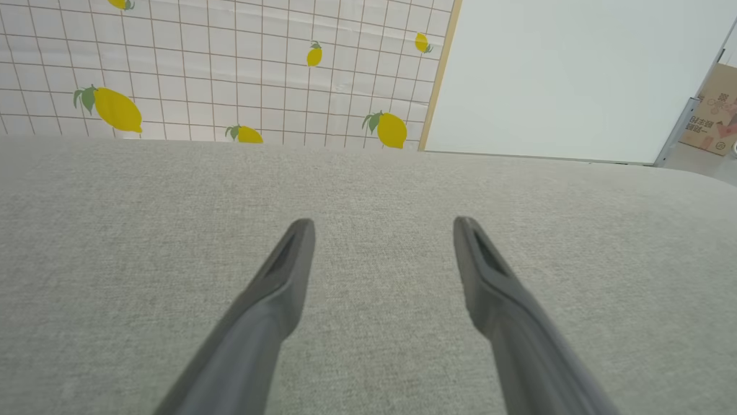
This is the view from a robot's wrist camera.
camera depth of the white panel at <581, 52> = 110.8 centimetres
the lemon-patterned cloth at <184, 45> camera depth = 68.0 centimetres
farther object (the spot at <178, 262> | the spot at <574, 110>) = the spot at <574, 110>
nearest to cam (the spot at <645, 281>|the spot at <52, 374>) = the spot at <52, 374>
the spot at <608, 26> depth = 108.4 centimetres
nearer of the spot at <248, 28> and the spot at <499, 93> = the spot at <248, 28>
